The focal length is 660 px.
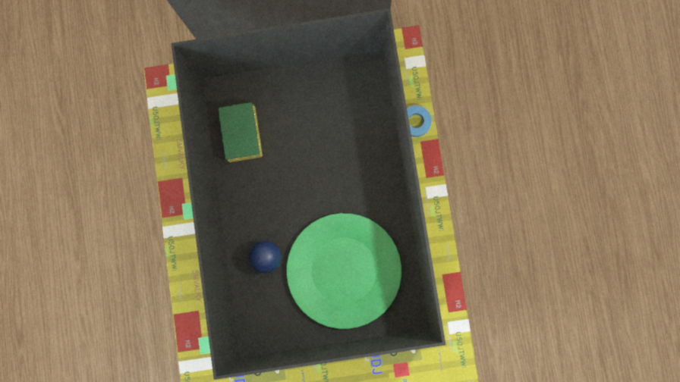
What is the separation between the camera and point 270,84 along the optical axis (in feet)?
4.59

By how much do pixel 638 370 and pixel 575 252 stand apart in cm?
39.0

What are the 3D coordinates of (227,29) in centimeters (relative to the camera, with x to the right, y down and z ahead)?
(-34.6, -49.8, 202.8)

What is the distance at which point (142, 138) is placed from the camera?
2.09 metres

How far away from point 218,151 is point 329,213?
0.879 feet

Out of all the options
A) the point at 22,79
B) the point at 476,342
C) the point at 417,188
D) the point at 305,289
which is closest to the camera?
the point at 417,188

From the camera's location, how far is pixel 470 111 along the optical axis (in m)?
2.06

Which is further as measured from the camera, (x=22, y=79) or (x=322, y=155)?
(x=22, y=79)

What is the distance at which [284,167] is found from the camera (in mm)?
1380

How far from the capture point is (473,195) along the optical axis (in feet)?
6.67

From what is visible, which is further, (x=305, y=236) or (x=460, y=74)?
(x=460, y=74)

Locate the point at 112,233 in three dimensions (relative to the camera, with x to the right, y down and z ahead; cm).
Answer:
(-70.9, 13.1, 205.9)

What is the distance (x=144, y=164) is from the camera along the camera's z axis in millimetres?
2078

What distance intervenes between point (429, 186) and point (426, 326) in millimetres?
285

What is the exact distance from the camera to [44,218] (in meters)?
2.07

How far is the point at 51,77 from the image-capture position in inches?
83.41

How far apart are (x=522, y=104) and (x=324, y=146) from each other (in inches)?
36.28
